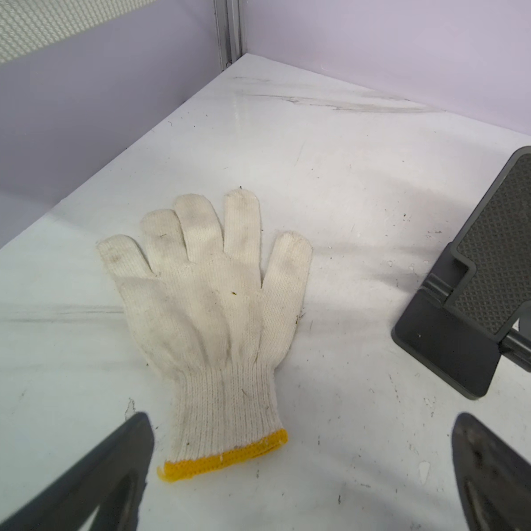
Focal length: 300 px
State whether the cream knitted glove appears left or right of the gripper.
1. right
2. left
2. left
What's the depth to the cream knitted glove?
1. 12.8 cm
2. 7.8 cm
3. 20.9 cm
3. 20.9 cm
